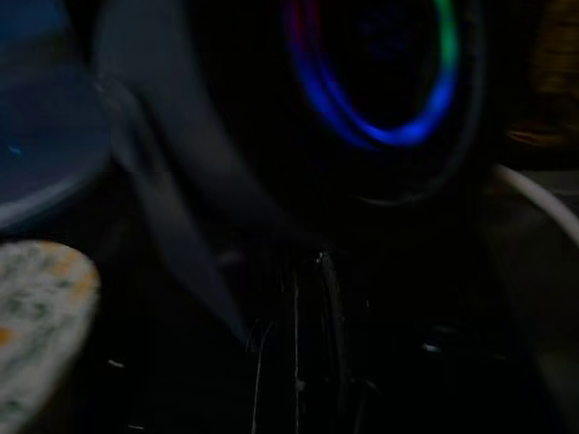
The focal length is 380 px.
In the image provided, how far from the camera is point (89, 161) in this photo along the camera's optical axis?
0.34m

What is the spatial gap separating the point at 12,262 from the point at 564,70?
0.38 m

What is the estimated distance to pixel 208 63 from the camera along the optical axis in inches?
2.79

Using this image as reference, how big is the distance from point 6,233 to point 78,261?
0.387ft

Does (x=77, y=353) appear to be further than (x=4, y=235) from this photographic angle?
No

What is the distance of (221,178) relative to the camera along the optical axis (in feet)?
0.27

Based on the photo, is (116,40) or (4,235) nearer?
(116,40)

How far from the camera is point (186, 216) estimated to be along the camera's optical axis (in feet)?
0.30

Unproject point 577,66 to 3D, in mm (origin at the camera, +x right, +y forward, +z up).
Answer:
(197, 259, 103)

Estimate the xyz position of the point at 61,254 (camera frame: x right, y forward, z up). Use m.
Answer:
(-0.129, 0.216, -0.021)

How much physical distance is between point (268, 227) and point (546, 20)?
0.27 meters

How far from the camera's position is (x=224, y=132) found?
2.92 inches

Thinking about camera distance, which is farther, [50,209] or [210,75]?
[50,209]

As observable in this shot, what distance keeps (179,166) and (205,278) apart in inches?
1.17

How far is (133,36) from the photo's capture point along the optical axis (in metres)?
0.08

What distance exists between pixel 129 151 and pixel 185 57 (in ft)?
0.10

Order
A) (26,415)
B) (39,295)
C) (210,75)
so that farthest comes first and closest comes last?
(39,295)
(26,415)
(210,75)

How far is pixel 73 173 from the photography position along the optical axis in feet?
1.06

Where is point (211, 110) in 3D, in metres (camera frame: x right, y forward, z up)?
(-0.015, 0.073, 0.021)

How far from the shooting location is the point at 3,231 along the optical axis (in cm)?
27.4

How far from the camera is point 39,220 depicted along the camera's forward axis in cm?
28.9

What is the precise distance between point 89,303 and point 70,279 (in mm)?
33

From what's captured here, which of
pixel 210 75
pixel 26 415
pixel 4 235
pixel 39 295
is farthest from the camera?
pixel 4 235
